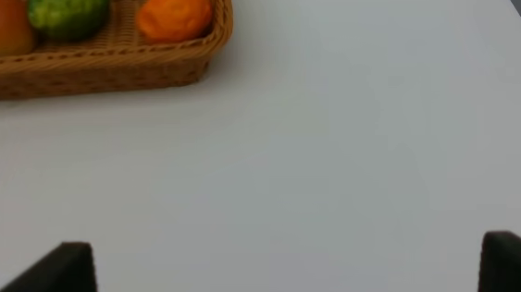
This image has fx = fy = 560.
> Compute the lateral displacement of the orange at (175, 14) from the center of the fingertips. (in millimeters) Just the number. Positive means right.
-88
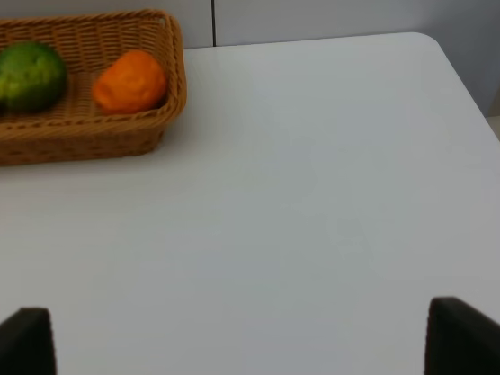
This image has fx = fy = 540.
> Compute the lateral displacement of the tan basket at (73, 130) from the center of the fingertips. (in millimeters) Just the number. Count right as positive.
-134
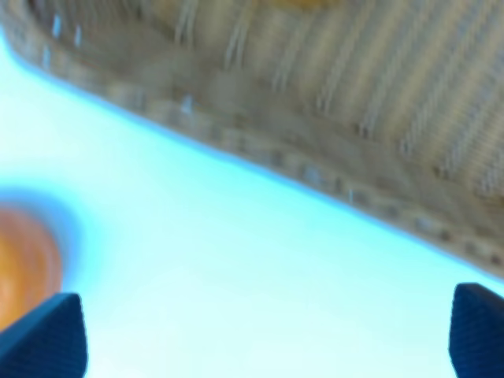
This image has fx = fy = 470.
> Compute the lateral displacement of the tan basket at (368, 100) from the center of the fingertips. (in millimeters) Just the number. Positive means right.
52
